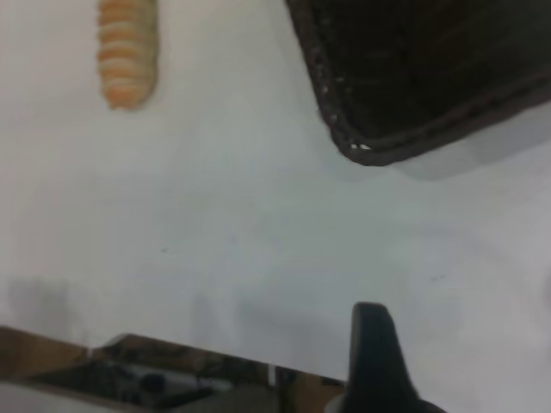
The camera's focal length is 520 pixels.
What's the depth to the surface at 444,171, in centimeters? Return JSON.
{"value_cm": 37.2}

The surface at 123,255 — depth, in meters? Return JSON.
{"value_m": 0.549}

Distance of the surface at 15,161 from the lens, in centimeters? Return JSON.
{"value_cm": 66.9}

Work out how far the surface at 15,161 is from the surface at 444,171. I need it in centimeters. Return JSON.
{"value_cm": 53.6}

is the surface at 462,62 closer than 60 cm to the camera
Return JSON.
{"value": true}

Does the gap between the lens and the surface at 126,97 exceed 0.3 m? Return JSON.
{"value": true}

